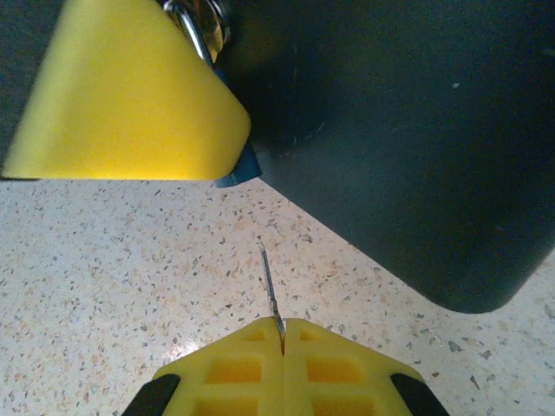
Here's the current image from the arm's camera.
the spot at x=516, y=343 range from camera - 0.114m
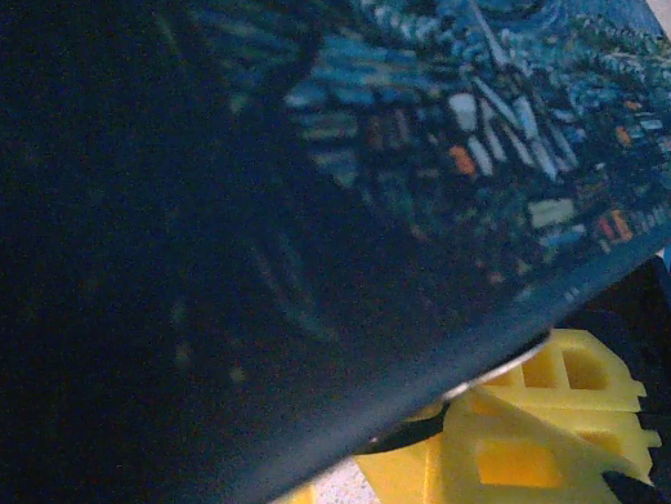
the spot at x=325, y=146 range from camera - 0.052m
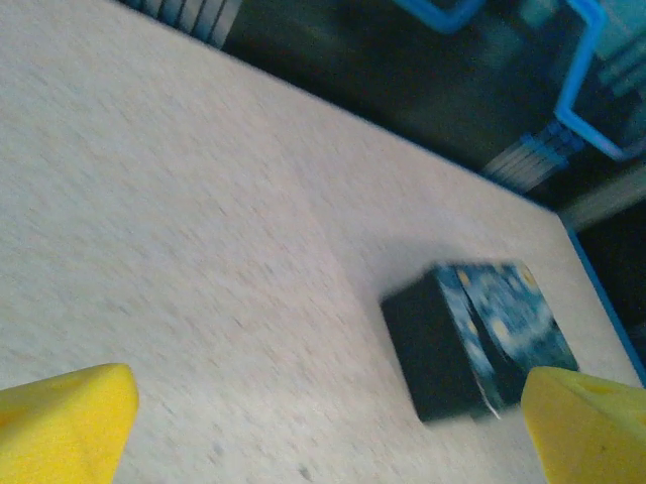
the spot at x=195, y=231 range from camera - 0.313m
